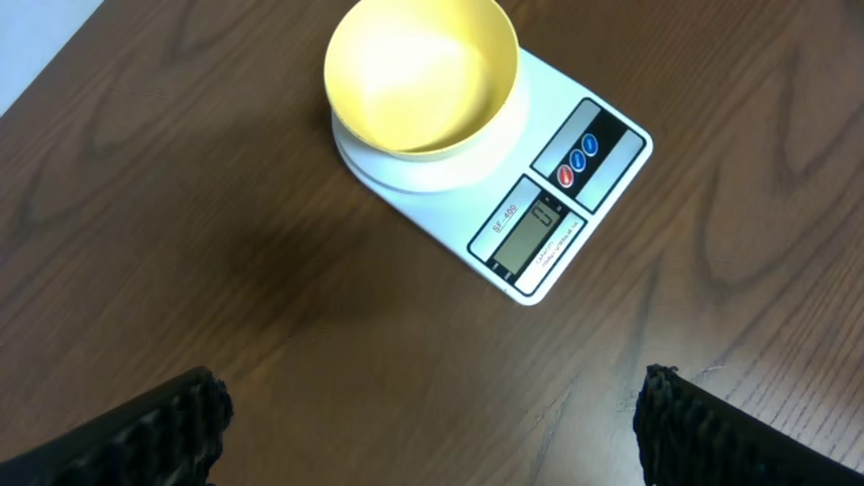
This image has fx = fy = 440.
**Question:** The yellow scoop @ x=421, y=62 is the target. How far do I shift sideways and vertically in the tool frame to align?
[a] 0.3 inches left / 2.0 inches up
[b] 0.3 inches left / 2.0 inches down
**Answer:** [a]

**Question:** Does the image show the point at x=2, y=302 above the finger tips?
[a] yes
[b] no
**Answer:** [a]

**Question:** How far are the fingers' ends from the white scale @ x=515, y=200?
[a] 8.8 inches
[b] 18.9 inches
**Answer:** [a]

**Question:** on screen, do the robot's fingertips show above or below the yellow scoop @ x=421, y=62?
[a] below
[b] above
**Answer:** [a]

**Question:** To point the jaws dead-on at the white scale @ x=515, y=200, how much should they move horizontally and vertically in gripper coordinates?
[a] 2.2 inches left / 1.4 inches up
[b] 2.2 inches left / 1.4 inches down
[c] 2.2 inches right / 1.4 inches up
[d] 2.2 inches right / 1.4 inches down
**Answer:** [d]

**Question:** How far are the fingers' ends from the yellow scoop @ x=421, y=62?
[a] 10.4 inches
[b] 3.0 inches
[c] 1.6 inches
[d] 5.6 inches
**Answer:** [a]

